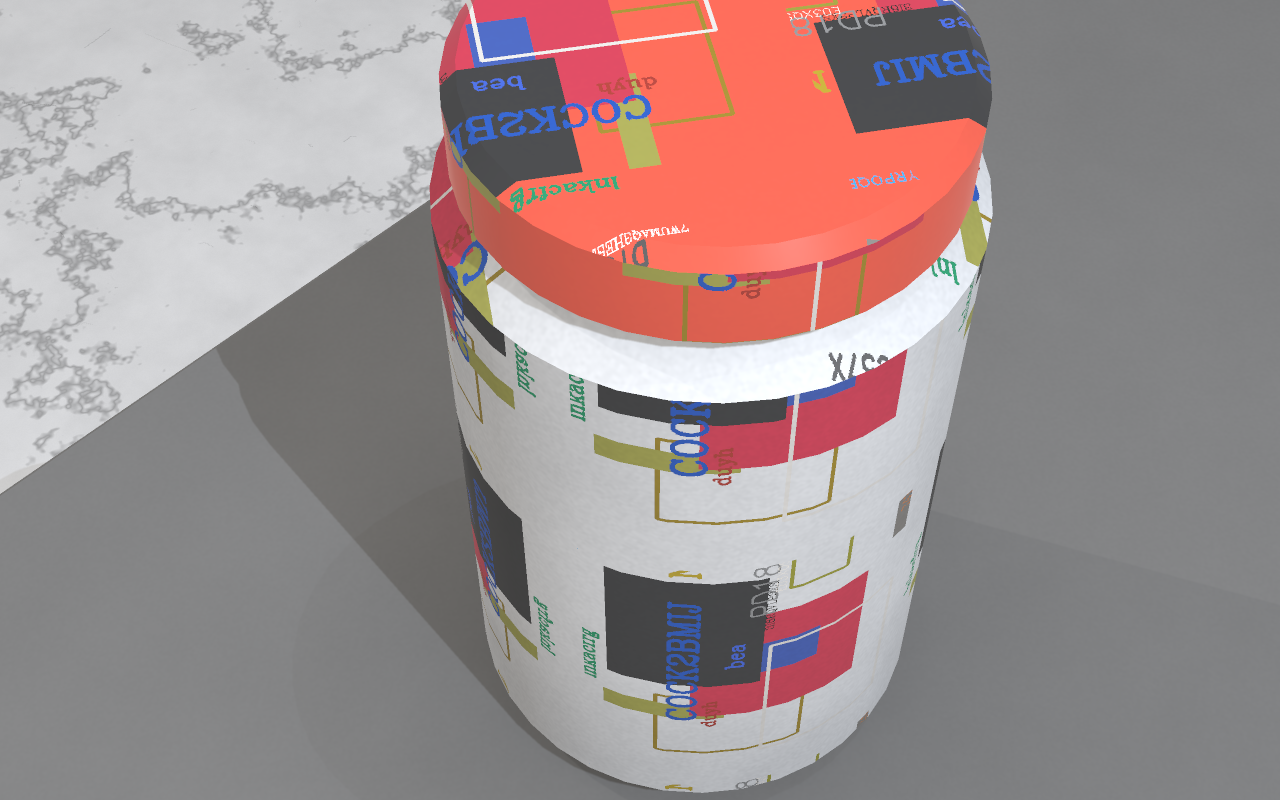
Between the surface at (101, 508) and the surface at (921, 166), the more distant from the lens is the surface at (101, 508).
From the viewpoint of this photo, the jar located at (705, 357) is 20 cm away.
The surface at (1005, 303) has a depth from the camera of 34 cm.
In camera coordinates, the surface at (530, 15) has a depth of 21 cm.
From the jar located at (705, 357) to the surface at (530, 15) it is 5 cm.
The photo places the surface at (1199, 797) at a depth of 28 cm.
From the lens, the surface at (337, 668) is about 30 cm away.
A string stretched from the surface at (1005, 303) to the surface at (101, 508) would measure 17 cm.
